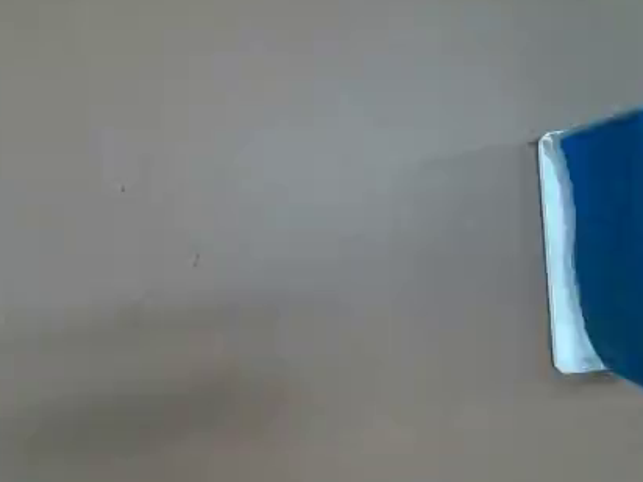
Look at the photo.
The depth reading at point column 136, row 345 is 585 millimetres.
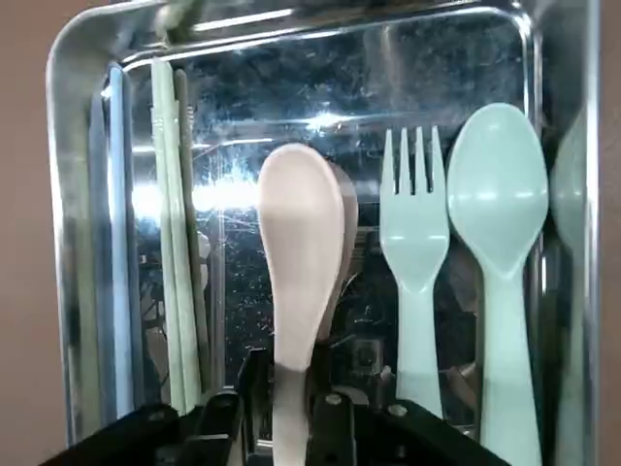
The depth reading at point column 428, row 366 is 137 millimetres.
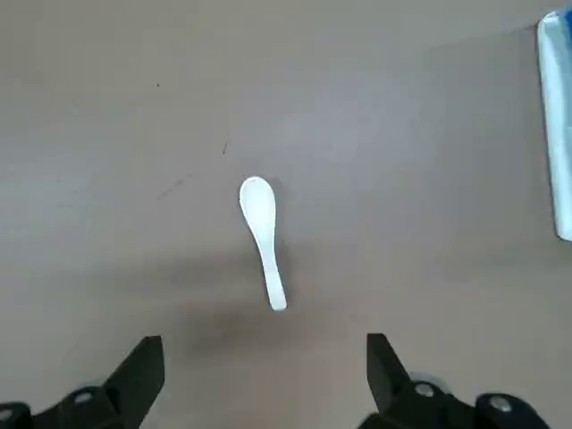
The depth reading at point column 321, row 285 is 373 millimetres.
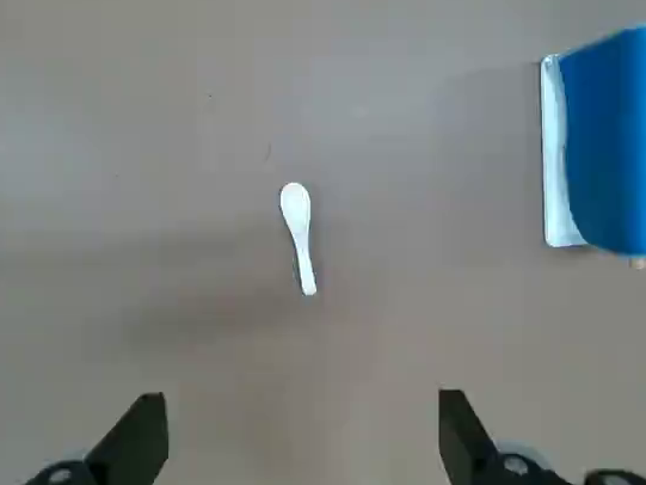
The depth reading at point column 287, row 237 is 596 millimetres.
